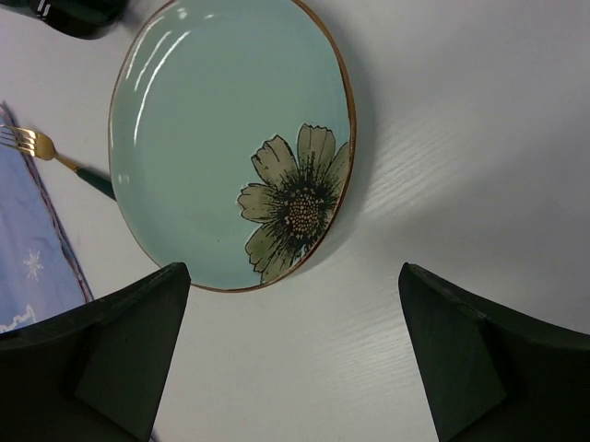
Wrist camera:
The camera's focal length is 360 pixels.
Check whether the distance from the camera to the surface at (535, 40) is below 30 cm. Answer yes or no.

Yes.

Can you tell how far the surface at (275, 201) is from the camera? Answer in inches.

Approximately 9.1 in.

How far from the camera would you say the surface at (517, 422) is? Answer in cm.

About 6.9 cm from the camera.

